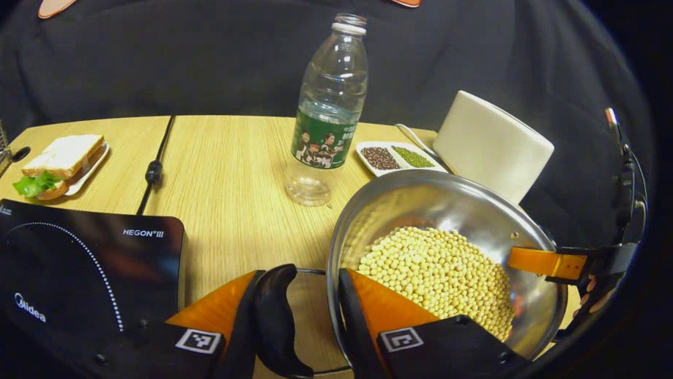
Operator: Please identify which of the surface at (313,160) and the black side handle near (277,320) is nearest the camera.
Robot: The black side handle near (277,320)
Operator: How far away does the steel pot near (452,204) sit from the point where this was shot? Roughly is fine. Don't use digits.
Robot: Two hundred thirty-one millimetres
Operator: The surface at (197,102) is how far from the camera? Roughly is fine. Don't use digits.
Robot: Three hundred ninety-nine millimetres
Operator: For the log: distance between the black side handle near (277,320) and the steel pot near (452,204)? Roughly is fine. Don't use digits.
Robot: Two hundred eleven millimetres
Operator: Length of the straight line joining the surface at (253,328) and the surface at (435,39)? Roughly is fine. Don't use digits.
Robot: Seven hundred thirty-seven millimetres
Operator: The surface at (194,242) to the plastic bottle near (330,109), how far? Roughly is fine. Don't use digits.
Robot: One hundred seventy-two millimetres
